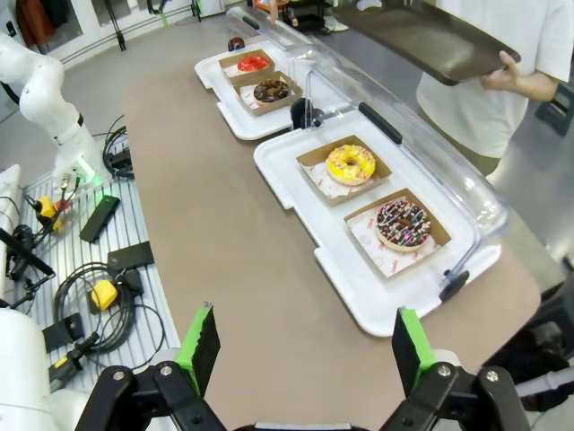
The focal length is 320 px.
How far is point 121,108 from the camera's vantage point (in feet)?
7.89

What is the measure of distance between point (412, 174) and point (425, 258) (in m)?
0.19

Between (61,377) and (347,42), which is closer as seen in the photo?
(61,377)

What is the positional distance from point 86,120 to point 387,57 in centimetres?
273.6

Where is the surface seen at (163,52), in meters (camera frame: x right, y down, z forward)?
(-1.326, -1.821, 2.970)

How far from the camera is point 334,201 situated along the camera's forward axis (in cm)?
57.9

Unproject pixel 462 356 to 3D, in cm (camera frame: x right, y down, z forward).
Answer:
(27.1, 20.6, 42.8)

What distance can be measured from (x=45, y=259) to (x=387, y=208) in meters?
0.90

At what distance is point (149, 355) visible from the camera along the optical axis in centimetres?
60.2

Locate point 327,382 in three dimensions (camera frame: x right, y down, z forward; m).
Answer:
(0.057, 0.228, 0.428)

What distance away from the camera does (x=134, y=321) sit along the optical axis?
644mm

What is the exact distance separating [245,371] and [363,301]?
8.17 inches

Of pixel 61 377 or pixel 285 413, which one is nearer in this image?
pixel 285 413

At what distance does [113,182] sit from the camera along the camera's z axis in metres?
0.89

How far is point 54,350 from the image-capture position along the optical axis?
593mm

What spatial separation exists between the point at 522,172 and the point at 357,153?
5.940 ft

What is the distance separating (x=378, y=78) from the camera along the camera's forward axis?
2359 millimetres

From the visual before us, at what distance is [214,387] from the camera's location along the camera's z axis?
43.3cm

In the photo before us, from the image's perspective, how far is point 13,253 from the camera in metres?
0.75

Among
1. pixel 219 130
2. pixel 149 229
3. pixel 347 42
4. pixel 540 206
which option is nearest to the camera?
pixel 149 229

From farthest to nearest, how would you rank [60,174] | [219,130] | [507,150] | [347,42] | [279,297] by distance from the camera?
[347,42] > [507,150] > [60,174] > [219,130] > [279,297]

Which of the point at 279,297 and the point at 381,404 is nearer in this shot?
the point at 381,404

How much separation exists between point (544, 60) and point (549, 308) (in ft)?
3.09
